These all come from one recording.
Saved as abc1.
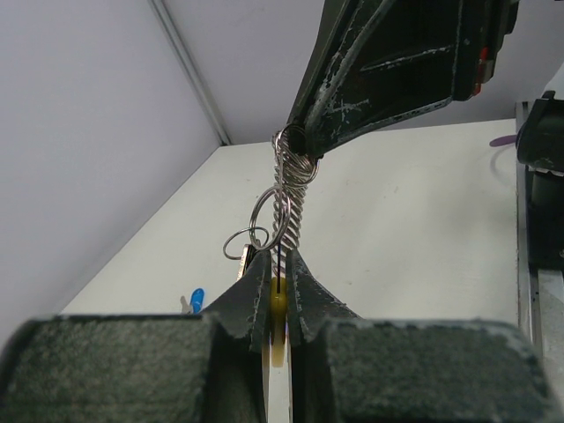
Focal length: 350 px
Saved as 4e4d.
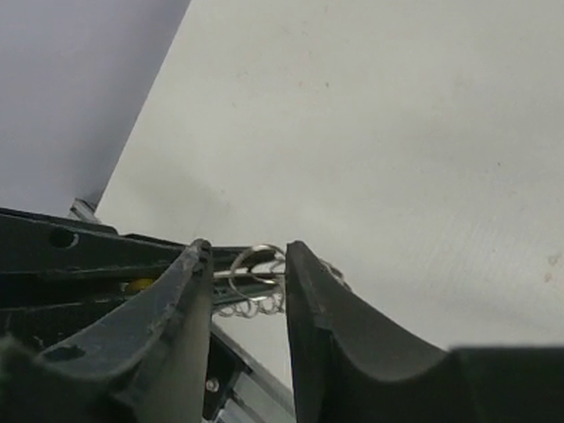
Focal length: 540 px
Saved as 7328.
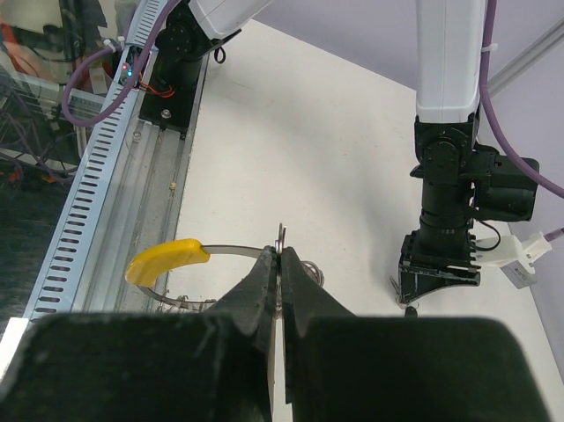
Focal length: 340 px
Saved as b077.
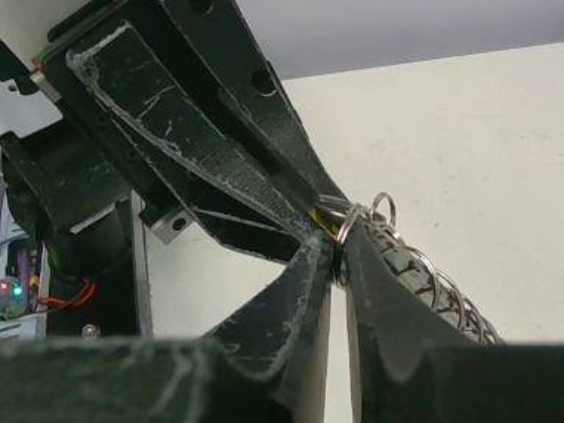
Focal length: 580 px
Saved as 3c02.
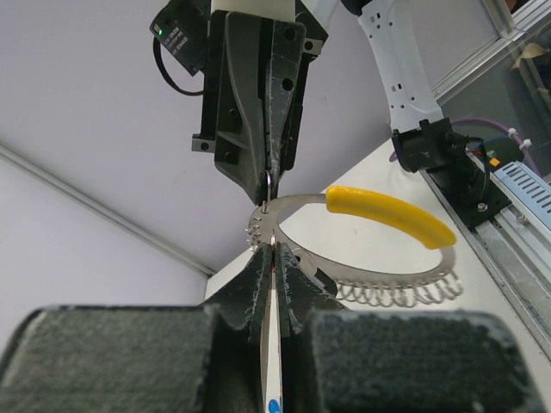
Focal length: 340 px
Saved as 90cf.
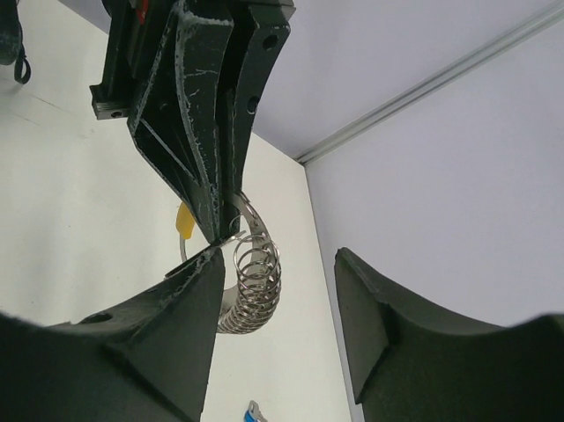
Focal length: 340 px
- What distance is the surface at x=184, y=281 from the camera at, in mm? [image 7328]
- ~410 millimetres.
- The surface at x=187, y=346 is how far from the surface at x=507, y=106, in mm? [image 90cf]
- ~845 millimetres.
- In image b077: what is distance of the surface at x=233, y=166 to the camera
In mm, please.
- ~190 millimetres.
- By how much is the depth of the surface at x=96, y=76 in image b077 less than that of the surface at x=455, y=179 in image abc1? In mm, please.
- 363 millimetres.
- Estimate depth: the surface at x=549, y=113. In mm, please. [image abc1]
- ~355 millimetres.
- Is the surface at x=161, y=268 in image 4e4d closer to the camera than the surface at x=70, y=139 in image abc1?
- Yep.
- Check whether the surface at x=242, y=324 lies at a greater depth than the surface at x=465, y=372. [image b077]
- Yep.
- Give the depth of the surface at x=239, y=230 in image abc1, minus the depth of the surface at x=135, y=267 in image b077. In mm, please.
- 109 millimetres.
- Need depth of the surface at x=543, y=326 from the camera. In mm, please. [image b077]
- ~463 millimetres.
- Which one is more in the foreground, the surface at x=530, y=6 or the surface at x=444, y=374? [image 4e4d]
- The surface at x=444, y=374.
